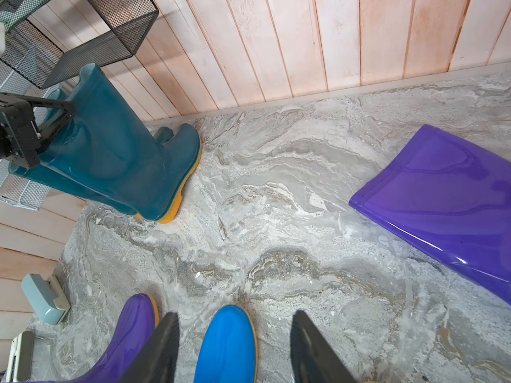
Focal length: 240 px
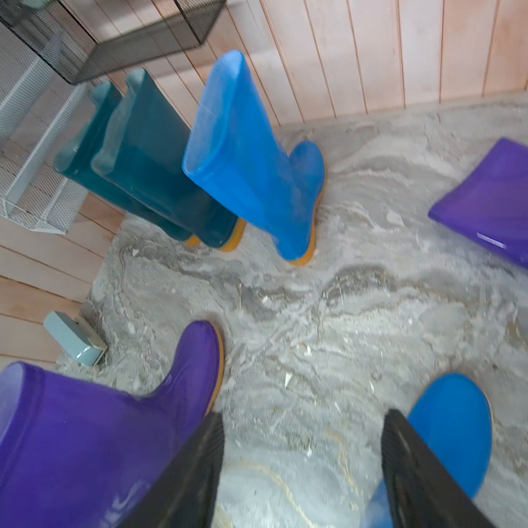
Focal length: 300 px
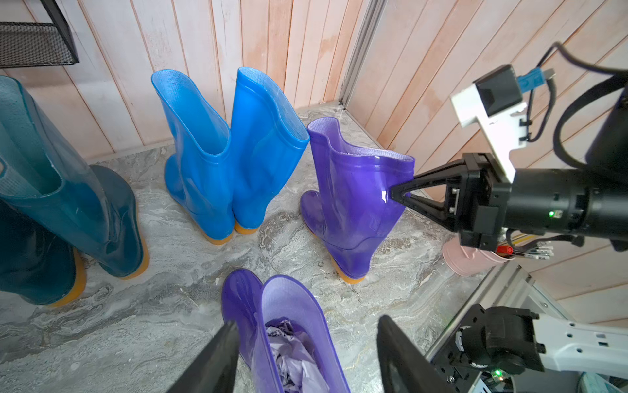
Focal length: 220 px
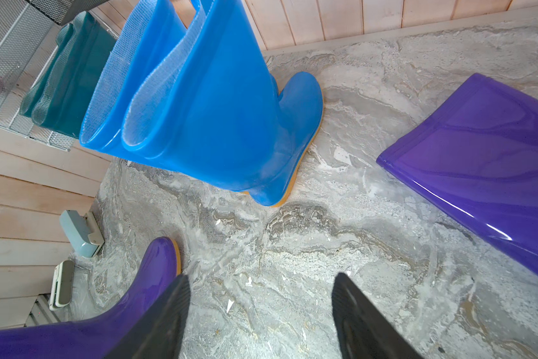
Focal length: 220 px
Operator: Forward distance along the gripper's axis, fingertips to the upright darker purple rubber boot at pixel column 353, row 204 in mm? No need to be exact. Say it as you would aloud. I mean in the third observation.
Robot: two hundred millimetres
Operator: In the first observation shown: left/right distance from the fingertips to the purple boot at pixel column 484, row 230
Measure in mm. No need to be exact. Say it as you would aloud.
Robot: right two hundred seventy-six millimetres
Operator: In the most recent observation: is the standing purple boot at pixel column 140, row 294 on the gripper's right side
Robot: no
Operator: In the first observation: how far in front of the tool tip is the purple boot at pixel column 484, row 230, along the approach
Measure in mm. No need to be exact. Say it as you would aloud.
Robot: one hundred fifty-eight millimetres
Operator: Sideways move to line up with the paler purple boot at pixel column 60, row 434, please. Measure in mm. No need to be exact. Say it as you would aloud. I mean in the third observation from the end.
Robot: left two hundred twenty-five millimetres
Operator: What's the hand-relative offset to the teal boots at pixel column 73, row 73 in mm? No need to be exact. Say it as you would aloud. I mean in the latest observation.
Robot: left two hundred forty-nine millimetres, up sixty-one millimetres and forward two hundred thirty-six millimetres
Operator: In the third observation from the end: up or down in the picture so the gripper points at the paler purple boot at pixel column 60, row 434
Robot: down
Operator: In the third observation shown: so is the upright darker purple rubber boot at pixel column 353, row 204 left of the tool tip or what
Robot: no
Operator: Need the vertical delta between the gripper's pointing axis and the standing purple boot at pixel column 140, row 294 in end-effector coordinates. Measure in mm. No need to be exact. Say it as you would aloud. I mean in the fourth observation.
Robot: down two hundred sixty-two millimetres
